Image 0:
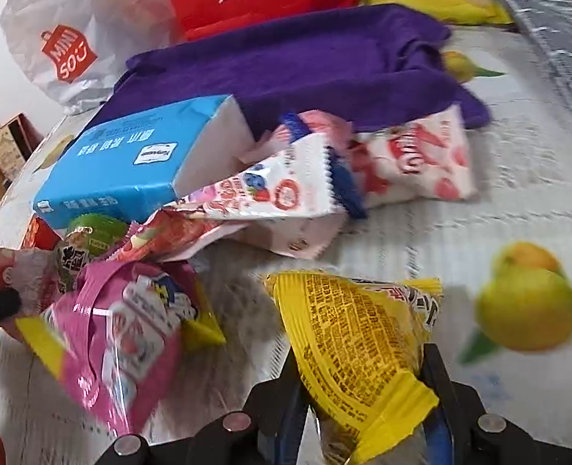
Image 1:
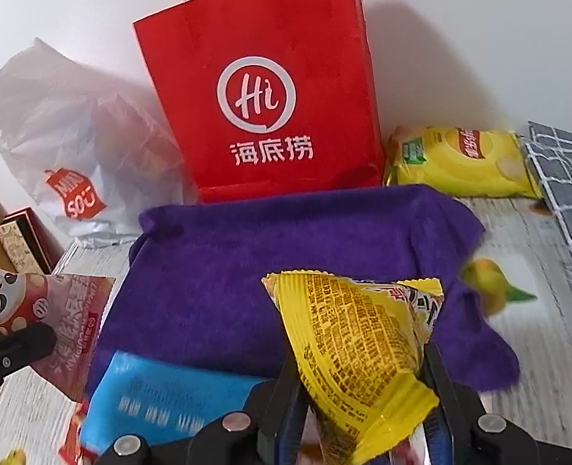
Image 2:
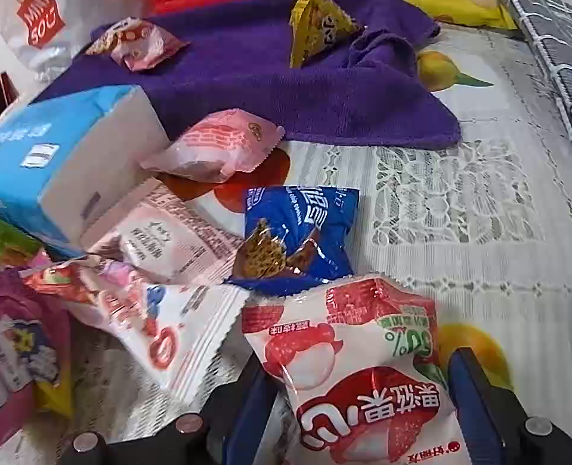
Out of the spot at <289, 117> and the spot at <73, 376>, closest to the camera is the spot at <73, 376>.
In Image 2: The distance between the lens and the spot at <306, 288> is 0.132 metres.
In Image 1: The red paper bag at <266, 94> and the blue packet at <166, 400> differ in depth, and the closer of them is the blue packet.
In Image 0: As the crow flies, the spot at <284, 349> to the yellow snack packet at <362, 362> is 0.084 metres.
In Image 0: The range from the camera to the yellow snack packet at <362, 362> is 0.083 metres.
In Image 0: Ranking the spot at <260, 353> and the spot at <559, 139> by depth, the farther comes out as the spot at <559, 139>.
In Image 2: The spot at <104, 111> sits 0.165 metres from the camera.
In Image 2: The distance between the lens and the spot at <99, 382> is 0.134 metres.
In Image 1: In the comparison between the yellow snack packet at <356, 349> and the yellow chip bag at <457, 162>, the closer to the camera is the yellow snack packet.
